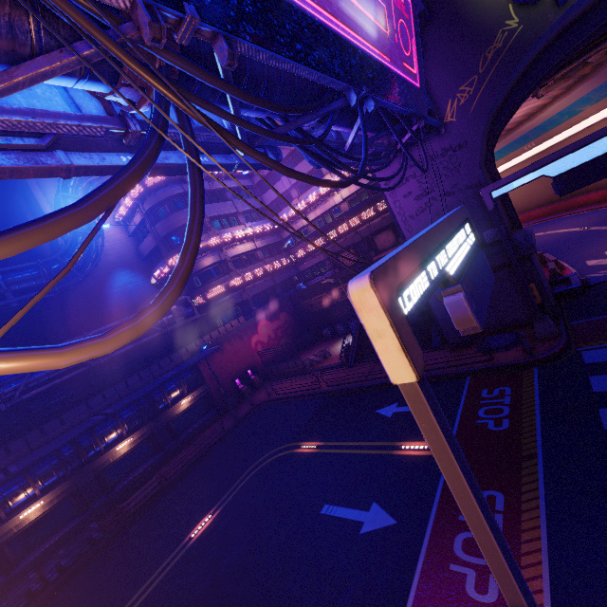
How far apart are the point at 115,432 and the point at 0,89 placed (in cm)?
2298

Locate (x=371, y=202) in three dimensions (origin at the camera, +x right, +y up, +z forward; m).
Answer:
(6.84, 10.18, 30.59)

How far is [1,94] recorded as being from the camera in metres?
3.09

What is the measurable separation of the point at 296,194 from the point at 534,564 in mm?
35494

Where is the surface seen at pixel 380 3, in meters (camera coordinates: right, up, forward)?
(2.07, 8.04, 8.12)

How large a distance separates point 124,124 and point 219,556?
535 inches

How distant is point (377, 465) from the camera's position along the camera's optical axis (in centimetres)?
1152

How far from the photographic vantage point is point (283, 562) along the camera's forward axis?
31.2 ft

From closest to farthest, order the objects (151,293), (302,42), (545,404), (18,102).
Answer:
(18,102)
(302,42)
(545,404)
(151,293)

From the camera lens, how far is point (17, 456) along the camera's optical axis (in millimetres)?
16984

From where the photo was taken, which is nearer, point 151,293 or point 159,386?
point 159,386

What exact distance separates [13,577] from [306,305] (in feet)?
93.2

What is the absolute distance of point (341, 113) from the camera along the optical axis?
832 centimetres

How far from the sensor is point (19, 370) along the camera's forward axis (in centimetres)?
235

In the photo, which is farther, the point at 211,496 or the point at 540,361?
the point at 211,496

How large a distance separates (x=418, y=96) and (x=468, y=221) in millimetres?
7404

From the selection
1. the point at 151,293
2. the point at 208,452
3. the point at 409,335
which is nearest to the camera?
the point at 409,335

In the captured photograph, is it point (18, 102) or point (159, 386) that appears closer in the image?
point (18, 102)

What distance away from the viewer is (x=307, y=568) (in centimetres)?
891

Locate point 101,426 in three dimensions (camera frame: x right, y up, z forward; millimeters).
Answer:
(-13636, -8271, 20438)

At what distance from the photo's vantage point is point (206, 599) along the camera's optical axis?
9.60 m

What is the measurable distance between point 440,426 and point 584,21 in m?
19.8

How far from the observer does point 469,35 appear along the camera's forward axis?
13.2 m
